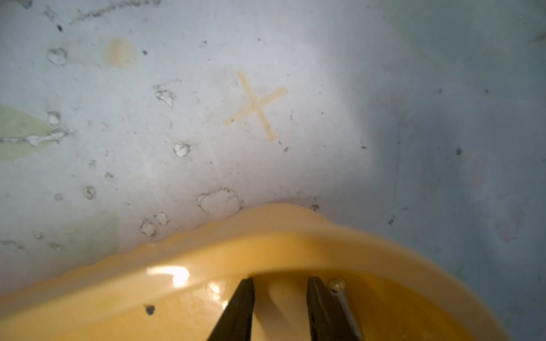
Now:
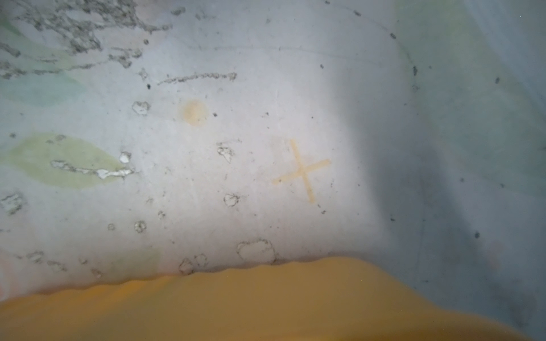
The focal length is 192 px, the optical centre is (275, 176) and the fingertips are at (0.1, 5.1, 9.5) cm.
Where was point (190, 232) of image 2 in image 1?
[144, 191]
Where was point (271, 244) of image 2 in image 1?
[234, 192]
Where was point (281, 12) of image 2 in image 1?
out of view
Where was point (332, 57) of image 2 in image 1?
out of view
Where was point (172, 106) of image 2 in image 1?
[93, 50]
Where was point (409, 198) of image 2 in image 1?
[380, 120]
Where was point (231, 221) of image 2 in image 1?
[185, 173]
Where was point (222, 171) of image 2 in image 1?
[166, 118]
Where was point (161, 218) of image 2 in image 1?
[109, 180]
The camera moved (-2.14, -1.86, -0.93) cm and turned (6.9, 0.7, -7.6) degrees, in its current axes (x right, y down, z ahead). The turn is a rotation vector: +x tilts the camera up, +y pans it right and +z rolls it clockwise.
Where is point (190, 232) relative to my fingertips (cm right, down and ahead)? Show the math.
In image 1: (144, 191)
Lens distortion: small
Without the rotation = (144, 191) rotated by (-6.9, -0.7, 7.6) degrees = (137, 197)
Parallax in x = 137 - 190 = -53 px
Pixels from centre = 137 - 275 = -138 px
Depth = (focal length · move right - pixels from centre · move ahead) / parallax = (192 · (-2.14) - (-138) · (-0.93)) / (-53) = (-410.88 - 128.34) / (-53) = -539.22 / (-53) = 10.2 cm
Right of the camera ≈ -4.6 cm
Down from the camera ≈ 2.8 cm
Offset = (right, down, depth) - fingertips = (-4.6, 2.8, 10.2) - (0.1, 5.1, 9.5) = (-4.7, -2.3, 0.7) cm
Between the fingers? no
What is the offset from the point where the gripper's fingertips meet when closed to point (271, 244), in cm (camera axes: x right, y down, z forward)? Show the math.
In image 1: (234, 192)
Lens distortion: small
Without the rotation = (234, 192) rotated by (-6.9, -0.7, 7.6) degrees = (228, 210)
Parallax in x = 228 - 271 = -43 px
Pixels from centre = 228 - 275 = -47 px
Depth = (focal length · move right - pixels from centre · move ahead) / parallax = (192 · (-2.14) - (-47) · (-0.93)) / (-43) = (-410.88 - 43.71) / (-43) = -454.59 / (-43) = 10.6 cm
Right of the camera ≈ -0.2 cm
Down from the camera ≈ 3.5 cm
Offset = (right, down, depth) - fingertips = (-0.2, 3.5, 10.6) - (0.1, 5.1, 9.5) = (-0.3, -1.6, 1.1) cm
Between the fingers? no
